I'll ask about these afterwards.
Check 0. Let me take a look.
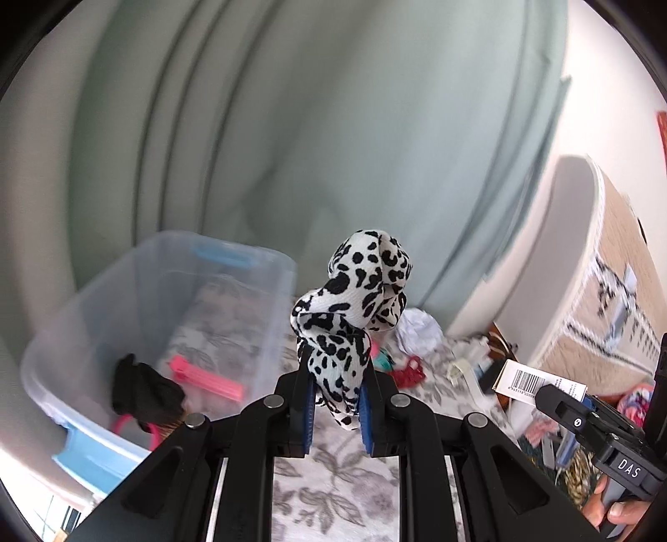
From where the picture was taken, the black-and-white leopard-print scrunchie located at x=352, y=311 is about 9.1 cm away.
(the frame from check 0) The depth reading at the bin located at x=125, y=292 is 22.9 cm.
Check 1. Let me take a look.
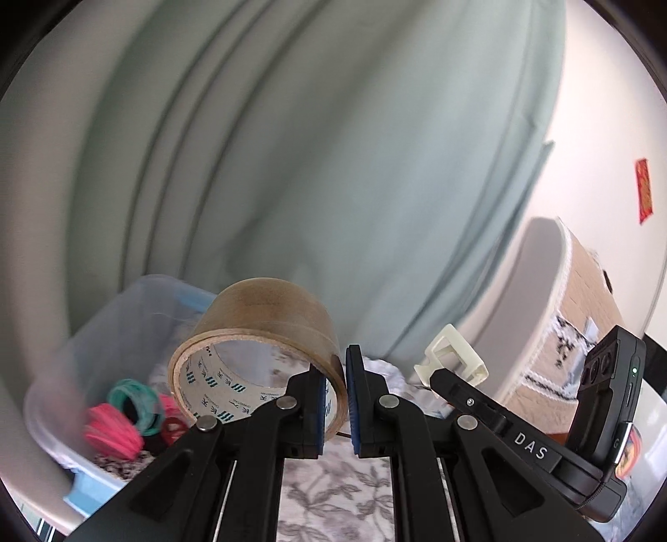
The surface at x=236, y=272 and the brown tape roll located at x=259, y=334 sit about 44.7 cm from each other.
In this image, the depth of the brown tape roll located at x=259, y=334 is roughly 9.2 cm.
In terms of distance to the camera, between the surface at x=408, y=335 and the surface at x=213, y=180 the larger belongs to the surface at x=408, y=335.
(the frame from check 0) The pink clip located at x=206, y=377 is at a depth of 29.4 cm.
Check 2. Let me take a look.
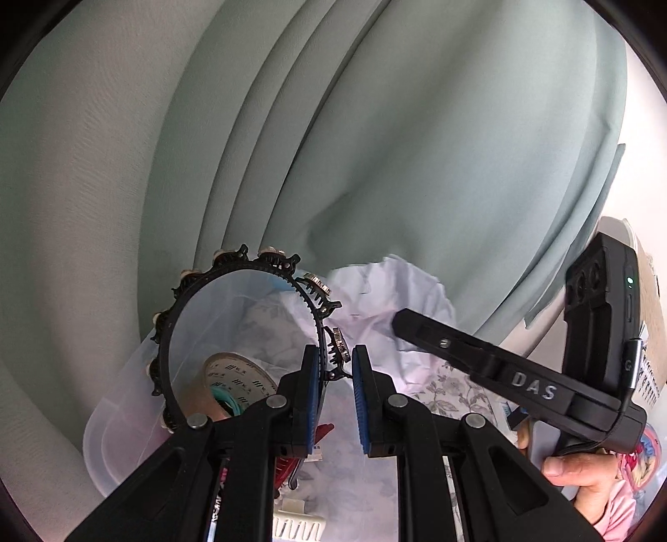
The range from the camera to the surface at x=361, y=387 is 8.9 cm.
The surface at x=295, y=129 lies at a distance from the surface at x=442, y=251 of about 30.5 cm.
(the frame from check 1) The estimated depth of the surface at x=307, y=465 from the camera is 31.4 cm.
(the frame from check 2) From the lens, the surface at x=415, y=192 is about 37.6 cm away.
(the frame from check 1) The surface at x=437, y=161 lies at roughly 41.4 cm from the camera.
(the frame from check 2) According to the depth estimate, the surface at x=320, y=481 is 23.7 cm from the camera.
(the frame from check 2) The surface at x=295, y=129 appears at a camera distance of 27.9 cm.
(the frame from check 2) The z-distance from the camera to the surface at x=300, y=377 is 9.1 cm.
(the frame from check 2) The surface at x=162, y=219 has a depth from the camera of 19.4 cm.
